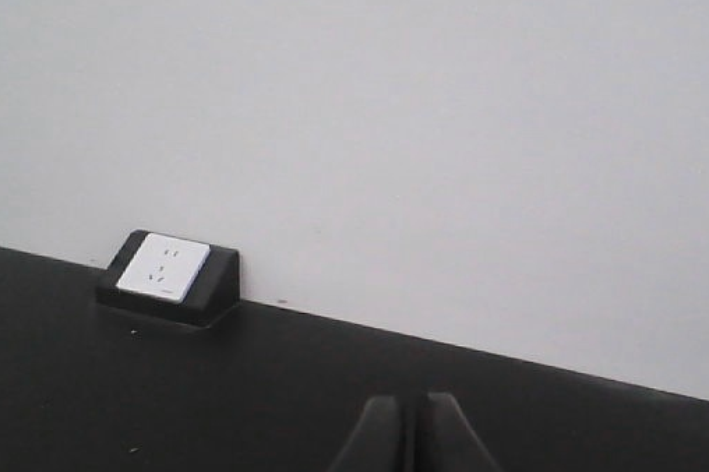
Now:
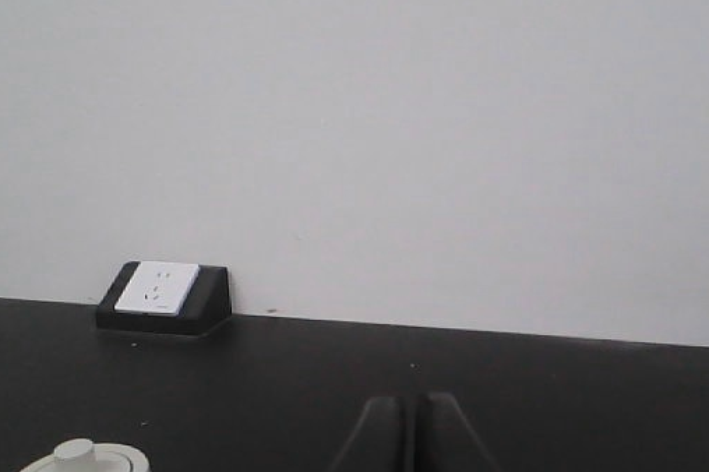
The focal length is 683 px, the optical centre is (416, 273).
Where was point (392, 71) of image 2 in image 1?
[441, 68]
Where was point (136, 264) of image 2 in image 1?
[143, 235]
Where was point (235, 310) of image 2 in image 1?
[243, 296]
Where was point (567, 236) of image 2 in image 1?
[609, 272]
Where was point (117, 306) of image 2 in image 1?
[120, 283]
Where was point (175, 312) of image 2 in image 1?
[179, 299]
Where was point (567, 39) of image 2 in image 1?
[646, 60]
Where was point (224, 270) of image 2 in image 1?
[235, 254]
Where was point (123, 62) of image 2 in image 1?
[141, 16]
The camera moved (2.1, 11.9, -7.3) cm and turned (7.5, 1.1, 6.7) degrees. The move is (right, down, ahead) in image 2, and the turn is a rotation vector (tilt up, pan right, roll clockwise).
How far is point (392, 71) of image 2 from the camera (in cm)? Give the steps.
Match in image 1: (441, 68)
Lens distortion: small
Without the rotation = (441, 68) rotated by (-7.5, -1.1, -6.7) degrees = (409, 161)
Disparity in y = 161 - 71 = 90 px
Pixels from centre = 161 - 273 = -112 px
Depth = (focal length * move down - pixels from centre * move ahead) / disparity = (683 * 11.9 - (-112) * (-7.3)) / 90 = (8127.7 - 817.6) / 90 = 7310.1 / 90 = 81.2 cm
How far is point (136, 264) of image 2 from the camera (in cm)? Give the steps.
Match in image 1: (143, 235)
Lens distortion: small
Without the rotation = (143, 235) rotated by (-7.5, -1.1, -6.7) degrees = (129, 358)
Disparity in y = 358 - 264 = 94 px
Pixels from centre = 358 - 273 = 85 px
Depth = (focal length * move down - pixels from centre * move ahead) / disparity = (683 * 11.9 - 85 * (-7.3)) / 94 = (8127.7 - (-620.5)) / 94 = 8748.2 / 94 = 93.1 cm
